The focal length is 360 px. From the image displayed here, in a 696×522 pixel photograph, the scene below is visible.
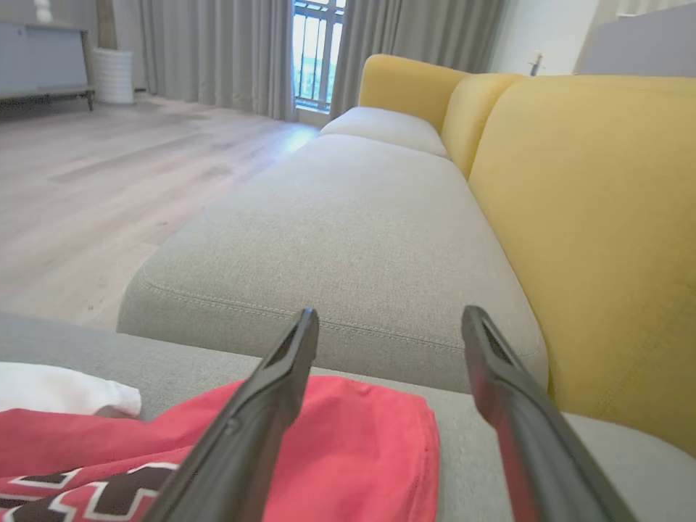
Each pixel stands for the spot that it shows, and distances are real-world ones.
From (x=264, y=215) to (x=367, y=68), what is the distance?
7.081ft

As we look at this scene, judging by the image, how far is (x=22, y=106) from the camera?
2.398 meters

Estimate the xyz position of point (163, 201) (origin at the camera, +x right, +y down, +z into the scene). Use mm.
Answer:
(-696, -221, 1447)

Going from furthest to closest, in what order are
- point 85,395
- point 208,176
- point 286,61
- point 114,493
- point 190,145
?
point 286,61, point 190,145, point 208,176, point 85,395, point 114,493

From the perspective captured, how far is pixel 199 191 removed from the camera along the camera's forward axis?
158.3 cm

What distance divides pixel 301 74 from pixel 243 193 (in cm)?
309.6

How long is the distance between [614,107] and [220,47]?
3.466 meters

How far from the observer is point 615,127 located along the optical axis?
47.2cm

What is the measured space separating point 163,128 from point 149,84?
1360mm

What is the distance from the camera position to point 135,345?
0.308 metres

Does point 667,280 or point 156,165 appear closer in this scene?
point 667,280

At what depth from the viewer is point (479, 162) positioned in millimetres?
1205

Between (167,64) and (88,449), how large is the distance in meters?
3.877

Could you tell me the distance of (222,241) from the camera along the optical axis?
1.633ft

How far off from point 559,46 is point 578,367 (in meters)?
1.631

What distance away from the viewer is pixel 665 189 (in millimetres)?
344

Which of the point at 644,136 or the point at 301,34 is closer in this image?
the point at 644,136

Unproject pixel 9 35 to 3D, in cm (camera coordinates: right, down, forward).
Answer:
(-167.2, -111.8, 190.7)

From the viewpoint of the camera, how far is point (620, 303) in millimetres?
368

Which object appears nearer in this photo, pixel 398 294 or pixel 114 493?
pixel 114 493

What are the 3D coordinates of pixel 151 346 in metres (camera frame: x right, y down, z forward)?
(-0.166, 0.073, 0.314)

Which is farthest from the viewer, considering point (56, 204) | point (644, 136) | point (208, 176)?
point (208, 176)

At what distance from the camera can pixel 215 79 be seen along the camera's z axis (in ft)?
10.974
